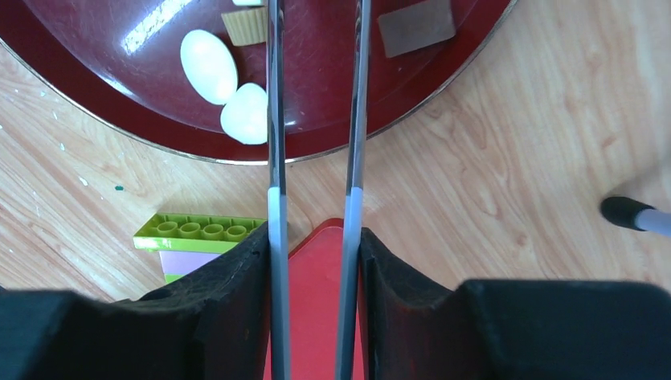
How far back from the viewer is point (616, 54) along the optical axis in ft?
0.649

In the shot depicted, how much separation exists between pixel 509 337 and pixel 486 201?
0.741 feet

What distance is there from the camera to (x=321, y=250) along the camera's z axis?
9.95 inches

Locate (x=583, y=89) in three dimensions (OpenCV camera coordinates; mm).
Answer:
(149, -60, 206)

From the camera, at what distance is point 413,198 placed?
23.9cm

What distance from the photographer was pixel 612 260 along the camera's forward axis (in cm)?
25.8

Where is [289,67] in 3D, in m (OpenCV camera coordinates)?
(-0.027, -0.072, 0.201)

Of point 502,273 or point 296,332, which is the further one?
point 296,332

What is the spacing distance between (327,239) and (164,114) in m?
0.135

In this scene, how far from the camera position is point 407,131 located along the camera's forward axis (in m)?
0.220

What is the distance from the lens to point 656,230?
7.98 inches

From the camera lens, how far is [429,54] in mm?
196

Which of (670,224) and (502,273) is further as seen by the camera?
(502,273)

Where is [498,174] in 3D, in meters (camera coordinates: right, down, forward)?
(0.109, -0.010, 0.231)

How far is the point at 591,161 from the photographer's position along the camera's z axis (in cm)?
22.5

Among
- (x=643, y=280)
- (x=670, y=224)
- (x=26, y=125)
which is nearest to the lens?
(x=670, y=224)

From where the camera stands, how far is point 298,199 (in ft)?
0.792

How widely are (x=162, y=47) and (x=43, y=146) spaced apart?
116mm

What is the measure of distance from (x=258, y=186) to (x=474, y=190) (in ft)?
0.486

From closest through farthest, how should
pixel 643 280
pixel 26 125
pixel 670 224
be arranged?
pixel 670 224
pixel 26 125
pixel 643 280

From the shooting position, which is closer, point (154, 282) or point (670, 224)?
point (670, 224)

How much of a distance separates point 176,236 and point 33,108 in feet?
0.400

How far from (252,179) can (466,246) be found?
16.2cm
